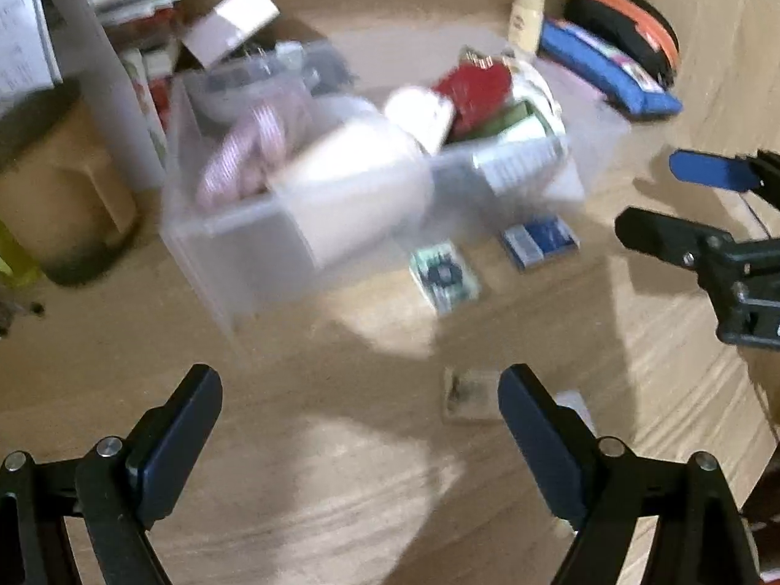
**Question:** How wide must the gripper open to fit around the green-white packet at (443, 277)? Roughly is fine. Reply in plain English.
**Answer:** 29 millimetres, roughly.

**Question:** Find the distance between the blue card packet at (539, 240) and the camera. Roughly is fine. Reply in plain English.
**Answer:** About 209 millimetres.

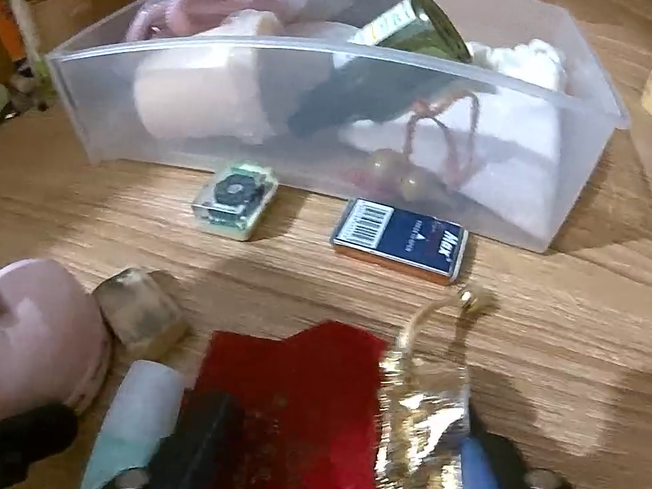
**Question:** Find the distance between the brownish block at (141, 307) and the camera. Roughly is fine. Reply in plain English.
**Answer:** About 137 millimetres.

